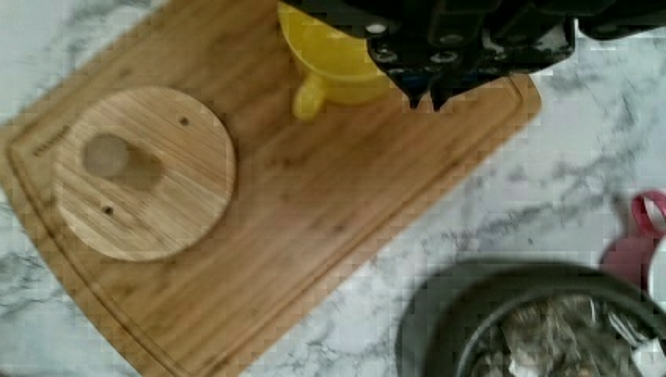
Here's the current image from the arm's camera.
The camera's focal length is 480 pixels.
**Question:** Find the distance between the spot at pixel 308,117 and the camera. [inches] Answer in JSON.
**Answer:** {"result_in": 15}

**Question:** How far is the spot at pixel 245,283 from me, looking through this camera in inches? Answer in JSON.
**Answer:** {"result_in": 16}

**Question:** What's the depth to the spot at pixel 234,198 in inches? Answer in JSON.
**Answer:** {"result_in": 16}

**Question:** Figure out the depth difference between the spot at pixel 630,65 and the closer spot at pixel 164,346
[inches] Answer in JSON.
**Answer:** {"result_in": 2}

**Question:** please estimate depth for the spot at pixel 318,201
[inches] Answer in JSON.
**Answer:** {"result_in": 16}

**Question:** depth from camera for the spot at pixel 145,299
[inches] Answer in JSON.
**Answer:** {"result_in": 15}

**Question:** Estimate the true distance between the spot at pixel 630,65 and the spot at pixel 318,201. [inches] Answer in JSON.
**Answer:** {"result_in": 12}

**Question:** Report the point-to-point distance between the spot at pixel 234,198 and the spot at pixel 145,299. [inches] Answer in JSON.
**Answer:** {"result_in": 4}

